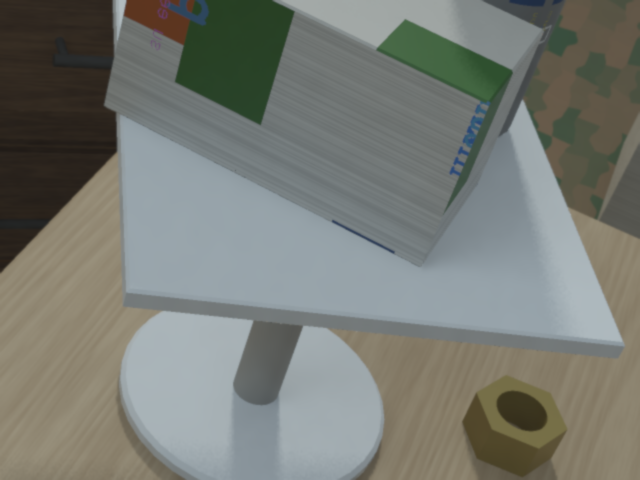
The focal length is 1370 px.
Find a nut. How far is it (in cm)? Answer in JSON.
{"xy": [521, 413], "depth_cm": 63.8}
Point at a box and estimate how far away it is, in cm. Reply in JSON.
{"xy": [332, 100], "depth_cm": 44.7}
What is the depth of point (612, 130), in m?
2.52
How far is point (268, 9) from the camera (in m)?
0.44
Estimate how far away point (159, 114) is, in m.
0.48
